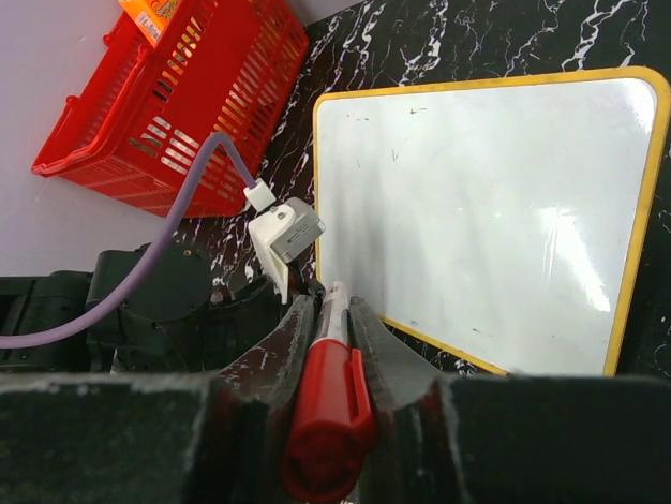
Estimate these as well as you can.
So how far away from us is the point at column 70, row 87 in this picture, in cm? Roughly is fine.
approx. 74 centimetres
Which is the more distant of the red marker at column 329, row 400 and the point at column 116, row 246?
the point at column 116, row 246
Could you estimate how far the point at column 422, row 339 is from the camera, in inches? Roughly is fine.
approx. 15 inches
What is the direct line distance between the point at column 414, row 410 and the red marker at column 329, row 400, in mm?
approx. 35 millimetres
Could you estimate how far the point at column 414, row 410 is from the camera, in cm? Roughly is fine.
approx. 4 centimetres
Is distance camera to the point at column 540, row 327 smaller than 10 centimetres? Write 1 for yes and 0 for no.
0
